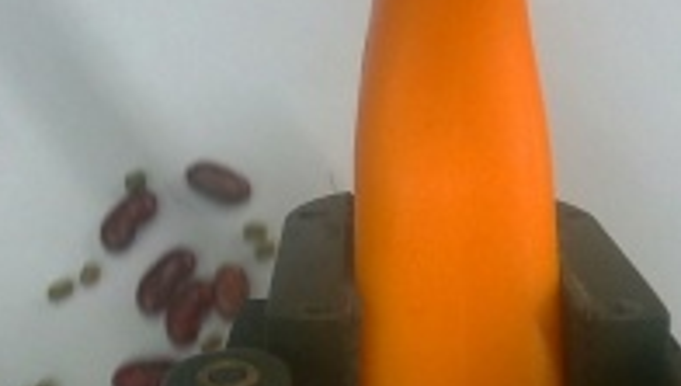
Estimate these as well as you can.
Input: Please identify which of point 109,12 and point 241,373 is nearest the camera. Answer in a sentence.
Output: For point 109,12 versus point 241,373, closer to the camera is point 241,373.
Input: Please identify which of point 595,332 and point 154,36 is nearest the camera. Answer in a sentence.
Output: For point 595,332 versus point 154,36, closer to the camera is point 595,332.
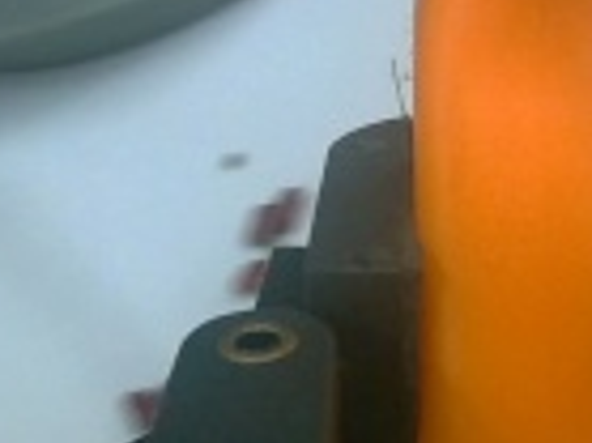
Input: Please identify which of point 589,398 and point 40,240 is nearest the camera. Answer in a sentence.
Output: For point 589,398 versus point 40,240, closer to the camera is point 589,398.
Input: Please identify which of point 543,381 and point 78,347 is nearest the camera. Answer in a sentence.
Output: For point 543,381 versus point 78,347, closer to the camera is point 543,381.
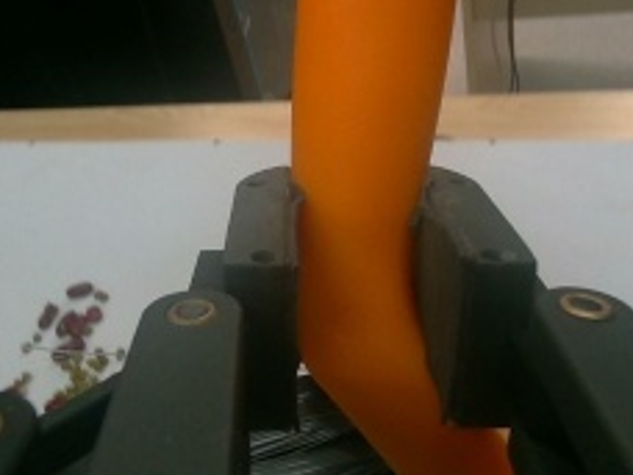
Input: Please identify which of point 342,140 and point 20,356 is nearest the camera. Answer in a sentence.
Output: For point 342,140 versus point 20,356, closer to the camera is point 342,140.
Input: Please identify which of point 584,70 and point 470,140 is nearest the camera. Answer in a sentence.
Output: For point 584,70 versus point 470,140, closer to the camera is point 470,140.
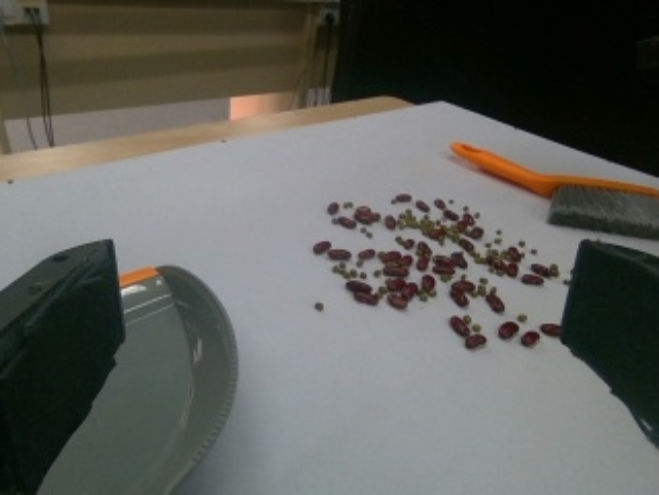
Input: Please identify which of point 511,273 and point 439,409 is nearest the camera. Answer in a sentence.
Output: For point 511,273 versus point 439,409, closer to the camera is point 439,409.
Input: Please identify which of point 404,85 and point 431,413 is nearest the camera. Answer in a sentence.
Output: For point 404,85 versus point 431,413, closer to the camera is point 431,413.
